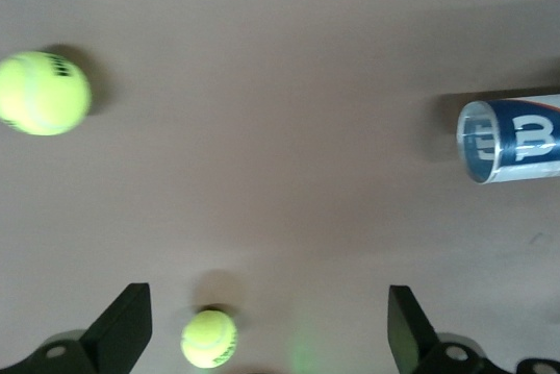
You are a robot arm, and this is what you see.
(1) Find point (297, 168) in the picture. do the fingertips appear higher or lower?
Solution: Lower.
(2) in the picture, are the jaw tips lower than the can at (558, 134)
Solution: Yes.
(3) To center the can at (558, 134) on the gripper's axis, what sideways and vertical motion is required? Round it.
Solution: Right by 23cm / up by 6cm.
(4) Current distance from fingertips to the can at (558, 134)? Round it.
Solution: About 30cm.
